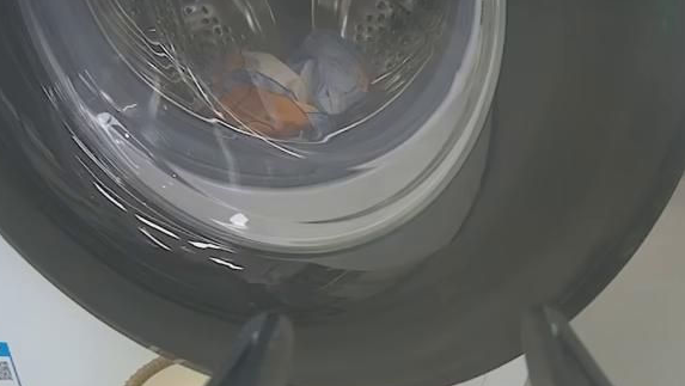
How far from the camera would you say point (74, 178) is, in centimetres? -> 41.7 cm.
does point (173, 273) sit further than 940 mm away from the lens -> No.
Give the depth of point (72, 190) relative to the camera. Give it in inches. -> 16.4 in.
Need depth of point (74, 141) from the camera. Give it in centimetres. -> 41.7 cm.
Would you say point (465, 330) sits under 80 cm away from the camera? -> Yes.
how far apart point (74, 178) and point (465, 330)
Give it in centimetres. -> 27.9 cm.
